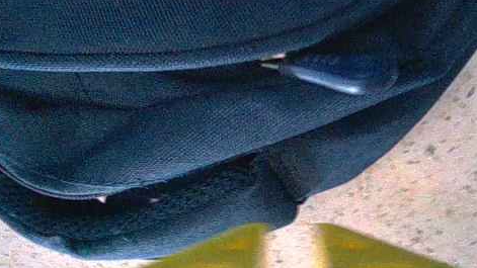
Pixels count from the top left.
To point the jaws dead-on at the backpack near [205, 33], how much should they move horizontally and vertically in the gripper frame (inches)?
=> Left 1.1 in and up 1.3 in
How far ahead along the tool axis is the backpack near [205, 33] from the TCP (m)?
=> 0.054 m
